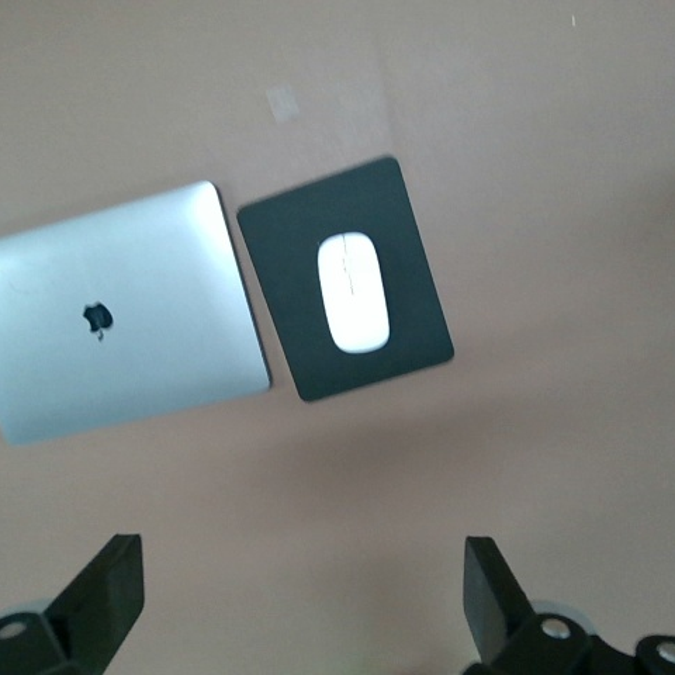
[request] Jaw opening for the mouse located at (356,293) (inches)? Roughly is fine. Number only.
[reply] 2
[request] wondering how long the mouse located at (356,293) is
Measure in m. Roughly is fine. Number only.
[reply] 0.12
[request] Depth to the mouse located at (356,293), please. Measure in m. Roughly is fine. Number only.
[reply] 0.52
